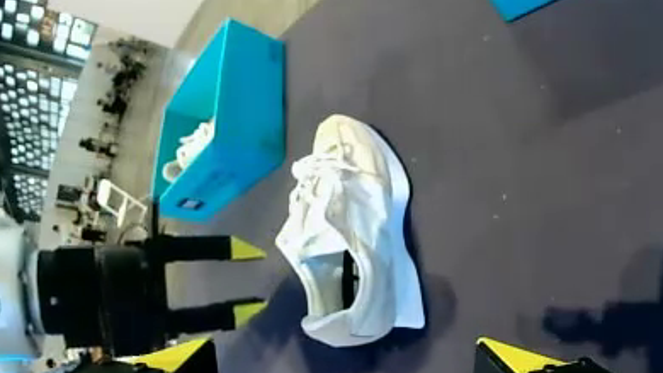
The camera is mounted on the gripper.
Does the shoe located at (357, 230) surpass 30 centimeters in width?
no
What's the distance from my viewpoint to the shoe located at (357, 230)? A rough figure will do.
Roughly 0.35 meters from the viewpoint.
